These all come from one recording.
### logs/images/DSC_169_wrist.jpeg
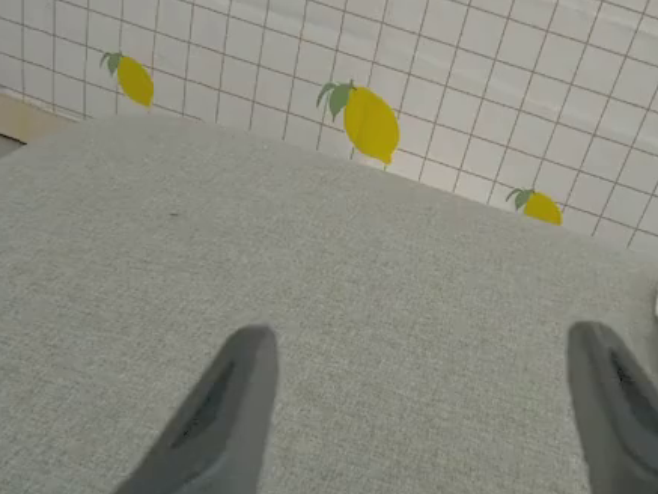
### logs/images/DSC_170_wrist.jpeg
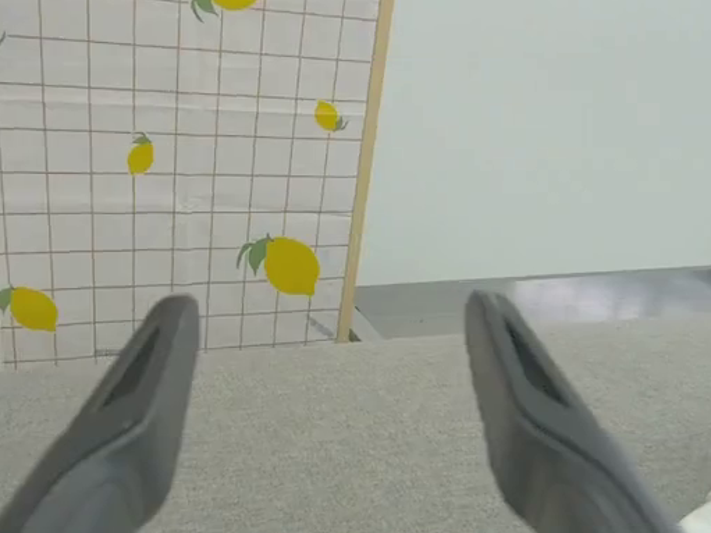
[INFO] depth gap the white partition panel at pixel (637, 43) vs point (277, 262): 27.9 centimetres.
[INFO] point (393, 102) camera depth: 106.9 centimetres.
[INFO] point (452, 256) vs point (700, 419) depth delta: 84.4 centimetres.
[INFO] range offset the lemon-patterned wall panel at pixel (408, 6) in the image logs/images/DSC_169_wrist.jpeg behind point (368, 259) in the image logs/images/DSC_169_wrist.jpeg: 54.6 centimetres.
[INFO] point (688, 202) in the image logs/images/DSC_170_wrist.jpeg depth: 141.2 centimetres.
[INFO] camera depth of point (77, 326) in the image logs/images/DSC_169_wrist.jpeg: 30.1 centimetres.
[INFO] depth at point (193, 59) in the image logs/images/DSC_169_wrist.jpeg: 104.9 centimetres.
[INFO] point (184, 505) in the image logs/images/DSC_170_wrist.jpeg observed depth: 27.6 centimetres.
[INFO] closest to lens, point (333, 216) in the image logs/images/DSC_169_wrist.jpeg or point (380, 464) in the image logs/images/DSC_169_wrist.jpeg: Point (380, 464) in the image logs/images/DSC_169_wrist.jpeg.
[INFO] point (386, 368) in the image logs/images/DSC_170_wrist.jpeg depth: 40.2 centimetres.
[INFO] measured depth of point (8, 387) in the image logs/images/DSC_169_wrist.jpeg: 26.6 centimetres.
